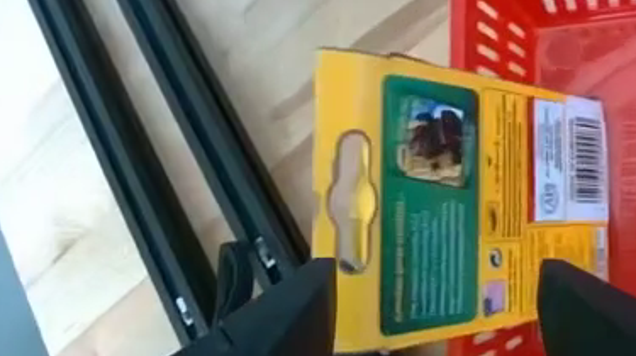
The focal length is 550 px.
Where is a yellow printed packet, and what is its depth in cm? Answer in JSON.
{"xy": [457, 192], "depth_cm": 14.4}
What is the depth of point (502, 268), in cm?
15.5
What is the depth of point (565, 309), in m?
0.09
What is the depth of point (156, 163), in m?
0.29
